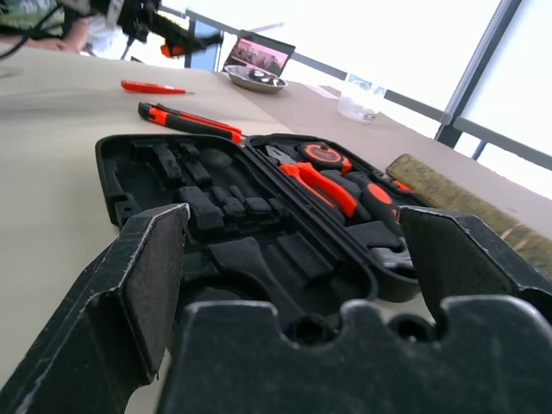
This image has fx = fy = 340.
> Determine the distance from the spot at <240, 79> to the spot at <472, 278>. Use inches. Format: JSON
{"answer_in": 26.8}
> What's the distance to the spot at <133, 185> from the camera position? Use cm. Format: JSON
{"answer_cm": 28.0}
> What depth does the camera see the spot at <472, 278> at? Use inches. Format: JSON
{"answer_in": 2.7}
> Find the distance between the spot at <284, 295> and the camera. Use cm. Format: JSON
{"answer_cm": 19.6}
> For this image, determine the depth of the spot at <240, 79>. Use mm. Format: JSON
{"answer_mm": 687}
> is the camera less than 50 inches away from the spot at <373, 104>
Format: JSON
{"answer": true}
